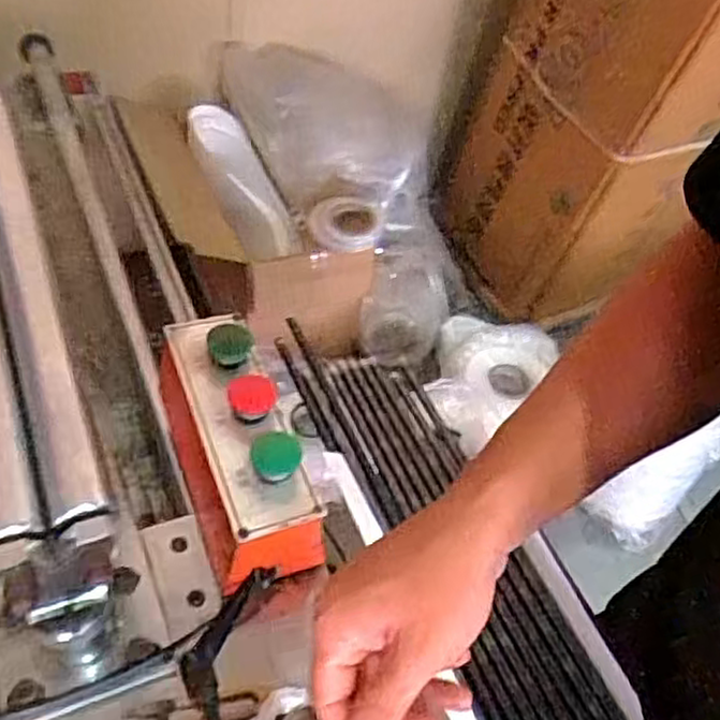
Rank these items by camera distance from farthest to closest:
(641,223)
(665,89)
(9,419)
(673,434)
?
(641,223)
(665,89)
(9,419)
(673,434)

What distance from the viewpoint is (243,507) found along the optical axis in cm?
59.6

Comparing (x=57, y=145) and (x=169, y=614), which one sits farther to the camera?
(x=57, y=145)

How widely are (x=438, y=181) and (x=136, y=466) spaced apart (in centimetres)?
144.9

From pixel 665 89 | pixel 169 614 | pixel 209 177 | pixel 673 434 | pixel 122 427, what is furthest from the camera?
pixel 209 177

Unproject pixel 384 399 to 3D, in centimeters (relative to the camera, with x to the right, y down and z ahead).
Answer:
(2.6, 4.1, 79.7)

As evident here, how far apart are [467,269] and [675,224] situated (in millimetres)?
535

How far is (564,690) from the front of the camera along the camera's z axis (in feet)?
1.997

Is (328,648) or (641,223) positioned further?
(641,223)

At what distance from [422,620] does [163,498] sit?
0.483 metres

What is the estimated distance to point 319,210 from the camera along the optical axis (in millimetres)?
1679

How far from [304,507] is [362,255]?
1135 mm

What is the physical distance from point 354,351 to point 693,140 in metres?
0.874

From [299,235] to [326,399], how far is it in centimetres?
96.6

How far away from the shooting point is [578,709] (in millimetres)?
600

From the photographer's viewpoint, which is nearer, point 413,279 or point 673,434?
point 673,434

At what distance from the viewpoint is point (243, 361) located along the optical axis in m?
0.682

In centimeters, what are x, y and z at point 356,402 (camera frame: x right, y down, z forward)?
(-0.3, 4.3, 77.9)

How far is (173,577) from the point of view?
0.642 metres

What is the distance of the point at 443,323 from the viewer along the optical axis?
6.509 ft

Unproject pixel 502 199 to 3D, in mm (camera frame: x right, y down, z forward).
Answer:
(354, -399, 1910)

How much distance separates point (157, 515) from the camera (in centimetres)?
77.6

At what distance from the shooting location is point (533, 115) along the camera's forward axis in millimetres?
1733
